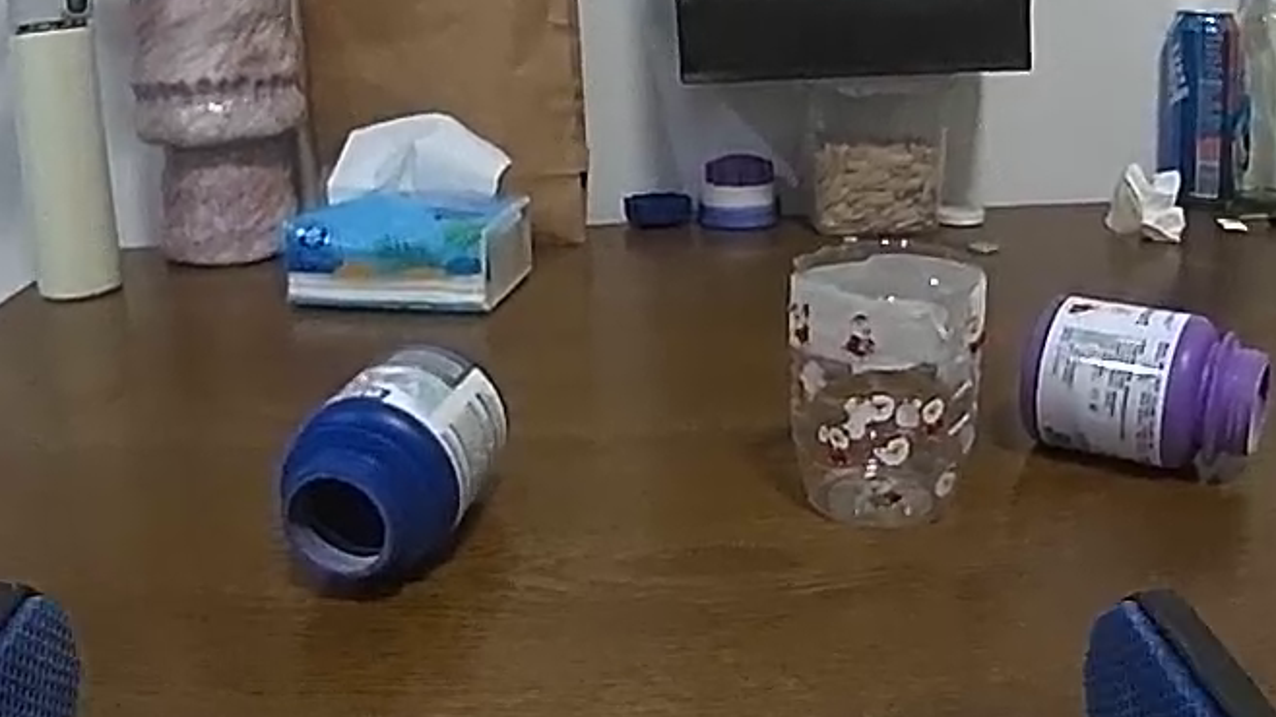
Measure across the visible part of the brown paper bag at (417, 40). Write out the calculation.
Actual size ≈ 20.8 cm
Endpoints: (305, 47), (578, 31)
Size in pixels = √((578 − 305)² + (47 − 31)²) = 273 px
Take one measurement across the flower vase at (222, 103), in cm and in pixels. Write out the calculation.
Actual size ≈ 12.5 cm
Endpoints: (135, 109), (304, 99)
Size in pixels = √((304 − 135)² + (109 − 99)²) = 169 px
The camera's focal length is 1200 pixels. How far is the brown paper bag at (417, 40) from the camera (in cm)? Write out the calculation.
Depth = focal length × actual size ÷ size in pixels = 1200 × 20.8 ÷ 273 = 91.4 cm
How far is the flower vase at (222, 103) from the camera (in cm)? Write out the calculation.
Depth = focal length × actual size ÷ size in pixels = 1200 × 12.5 ÷ 169 = 88.8 cm
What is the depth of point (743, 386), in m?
0.576
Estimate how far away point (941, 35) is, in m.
0.794
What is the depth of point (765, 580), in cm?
39.0
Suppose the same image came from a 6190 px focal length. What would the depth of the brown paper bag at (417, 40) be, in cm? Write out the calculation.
Depth = focal length × actual size ÷ size in pixels = 6190 × 20.8 ÷ 273 = 471.6 cm
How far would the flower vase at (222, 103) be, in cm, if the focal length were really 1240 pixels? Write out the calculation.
Depth = focal length × actual size ÷ size in pixels = 1240 × 12.5 ÷ 169 = 91.7 cm
